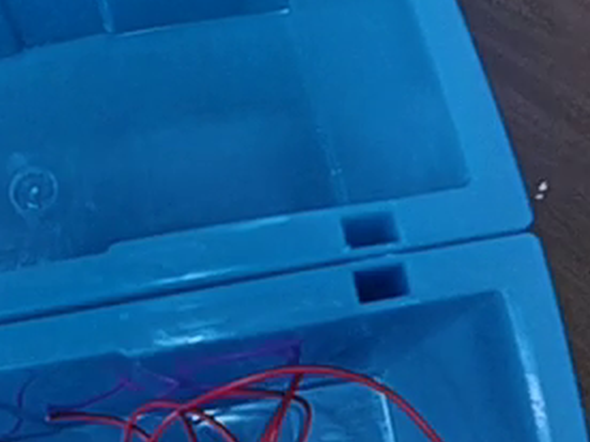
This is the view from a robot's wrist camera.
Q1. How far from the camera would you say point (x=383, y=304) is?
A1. ~141mm

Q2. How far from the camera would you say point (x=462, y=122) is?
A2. ~157mm

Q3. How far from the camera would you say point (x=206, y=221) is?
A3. ~259mm

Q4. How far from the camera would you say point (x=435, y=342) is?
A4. ~186mm

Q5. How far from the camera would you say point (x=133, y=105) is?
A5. ~273mm

